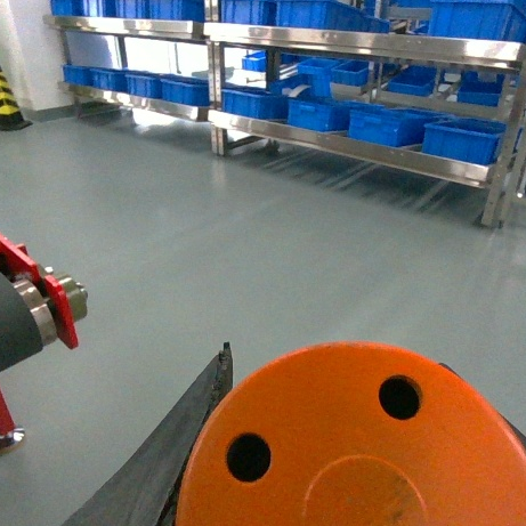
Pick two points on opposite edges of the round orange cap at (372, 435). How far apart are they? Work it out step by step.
Physical size ≈ 4.9 cm
Edges: (199, 435), (516, 435)
Size in the image = 516 - 199 = 317 px
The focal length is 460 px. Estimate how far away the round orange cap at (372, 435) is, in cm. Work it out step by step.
Distance = focal length * physical size / size in the image = 460 * 4.9 / 317 = 7.1 cm
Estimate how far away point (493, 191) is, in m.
2.382
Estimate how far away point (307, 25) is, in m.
2.495
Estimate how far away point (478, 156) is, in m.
2.269
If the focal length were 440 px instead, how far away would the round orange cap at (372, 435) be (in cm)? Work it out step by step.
Distance = focal length * physical size / size in the image = 440 * 4.9 / 317 = 6.8 cm
